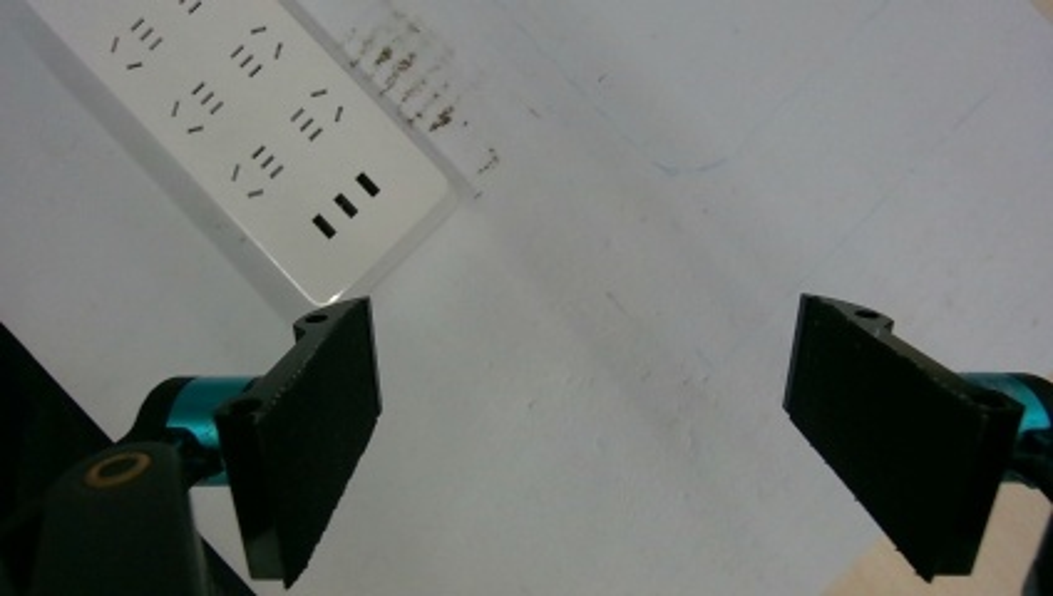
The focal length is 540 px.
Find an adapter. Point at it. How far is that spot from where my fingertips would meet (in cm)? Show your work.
Where the fingertips would meet: at (568, 328), depth ≈ 11.2 cm
Adapter: at (279, 137), depth ≈ 24.8 cm
Forward = object depth - fingertip depth = 24.8 - 11.2 = 13.6 cm
Right of the fingertips ≈ -12.3 cm
Down from the fingertips ≈ -8.0 cm
Straight-line distance = √(forward² + right² + down²) = √(13.6² + (-12.3)² + (-8.0)²) = 20.0 cm
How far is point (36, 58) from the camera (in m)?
0.28
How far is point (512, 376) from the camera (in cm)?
27.3
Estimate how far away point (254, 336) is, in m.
0.28
